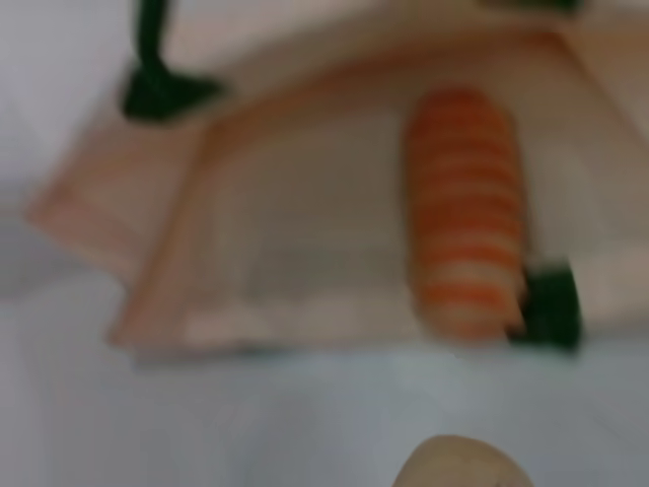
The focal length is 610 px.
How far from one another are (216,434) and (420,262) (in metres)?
0.138

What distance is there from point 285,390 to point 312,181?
0.122m

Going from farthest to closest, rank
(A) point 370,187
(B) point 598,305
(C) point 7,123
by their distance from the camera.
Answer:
1. (C) point 7,123
2. (A) point 370,187
3. (B) point 598,305

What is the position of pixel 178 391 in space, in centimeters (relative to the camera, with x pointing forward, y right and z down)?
(33.6, -8.3, 8.0)

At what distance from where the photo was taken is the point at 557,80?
35.5 cm

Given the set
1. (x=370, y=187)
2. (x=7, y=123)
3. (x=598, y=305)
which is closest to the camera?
(x=598, y=305)

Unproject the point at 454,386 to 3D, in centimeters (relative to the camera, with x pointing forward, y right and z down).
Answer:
(30.8, 6.2, 7.0)

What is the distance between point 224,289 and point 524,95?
202mm

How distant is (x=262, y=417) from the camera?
0.319 meters

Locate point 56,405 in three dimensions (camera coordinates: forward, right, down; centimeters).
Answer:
(34.6, -15.3, 9.0)

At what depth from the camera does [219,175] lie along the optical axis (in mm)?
371

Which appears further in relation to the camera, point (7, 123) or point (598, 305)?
point (7, 123)

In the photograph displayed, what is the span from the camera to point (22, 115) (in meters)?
0.483

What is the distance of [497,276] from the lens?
28.8 centimetres

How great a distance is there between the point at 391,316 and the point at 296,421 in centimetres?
7.3

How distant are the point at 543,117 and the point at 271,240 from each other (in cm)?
16.7

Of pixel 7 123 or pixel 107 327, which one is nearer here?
pixel 107 327

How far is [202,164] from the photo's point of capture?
0.374 meters

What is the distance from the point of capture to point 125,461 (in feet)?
1.052

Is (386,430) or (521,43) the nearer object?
(386,430)

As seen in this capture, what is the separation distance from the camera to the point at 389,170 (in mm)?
354

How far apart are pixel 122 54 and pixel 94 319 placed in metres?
0.237

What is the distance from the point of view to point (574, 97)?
0.348m
